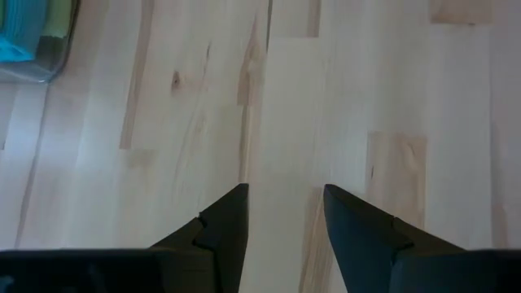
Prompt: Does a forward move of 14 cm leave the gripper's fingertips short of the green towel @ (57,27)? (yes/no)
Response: Yes

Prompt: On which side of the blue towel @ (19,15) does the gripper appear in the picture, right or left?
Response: Right

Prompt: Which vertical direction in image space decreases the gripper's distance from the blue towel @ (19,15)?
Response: Up

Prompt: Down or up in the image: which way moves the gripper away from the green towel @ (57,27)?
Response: Down

